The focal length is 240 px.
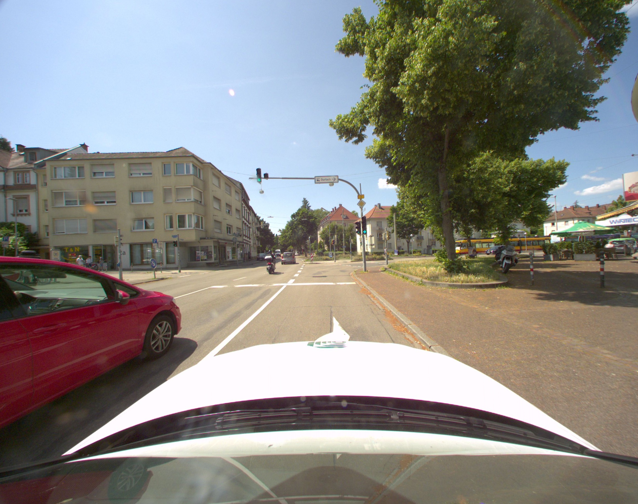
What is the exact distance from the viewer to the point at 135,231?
25807 mm

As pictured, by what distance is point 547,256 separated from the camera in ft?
60.7

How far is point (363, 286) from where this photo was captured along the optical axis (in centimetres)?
972

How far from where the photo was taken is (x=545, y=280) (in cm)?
845

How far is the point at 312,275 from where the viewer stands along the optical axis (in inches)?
565

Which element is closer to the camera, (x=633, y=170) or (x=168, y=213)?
(x=633, y=170)

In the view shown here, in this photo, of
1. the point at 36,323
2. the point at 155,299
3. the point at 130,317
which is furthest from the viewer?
the point at 155,299

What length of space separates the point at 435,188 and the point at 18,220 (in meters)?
44.2

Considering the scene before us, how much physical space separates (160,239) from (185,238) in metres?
2.71

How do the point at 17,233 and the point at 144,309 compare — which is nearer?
the point at 144,309

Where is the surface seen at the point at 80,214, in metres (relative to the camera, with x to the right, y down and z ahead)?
(-26.09, -3.84, 25.68)

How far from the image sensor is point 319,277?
504 inches

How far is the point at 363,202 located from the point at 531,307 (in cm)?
1085

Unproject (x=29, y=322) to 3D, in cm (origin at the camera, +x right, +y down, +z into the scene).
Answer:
(-247, 60, 201)

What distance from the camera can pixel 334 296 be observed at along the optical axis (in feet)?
25.8

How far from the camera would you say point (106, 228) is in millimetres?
25905

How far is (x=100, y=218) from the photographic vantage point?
25.7 metres

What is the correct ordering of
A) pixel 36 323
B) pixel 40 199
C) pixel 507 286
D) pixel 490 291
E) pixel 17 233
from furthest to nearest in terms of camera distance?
1. pixel 40 199
2. pixel 17 233
3. pixel 507 286
4. pixel 490 291
5. pixel 36 323

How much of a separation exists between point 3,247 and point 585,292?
41013mm

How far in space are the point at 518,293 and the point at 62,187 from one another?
129ft

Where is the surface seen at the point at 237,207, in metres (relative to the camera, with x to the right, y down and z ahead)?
(-14.09, -6.92, 39.15)

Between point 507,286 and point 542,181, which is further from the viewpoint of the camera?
point 542,181

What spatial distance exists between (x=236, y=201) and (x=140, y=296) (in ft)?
124
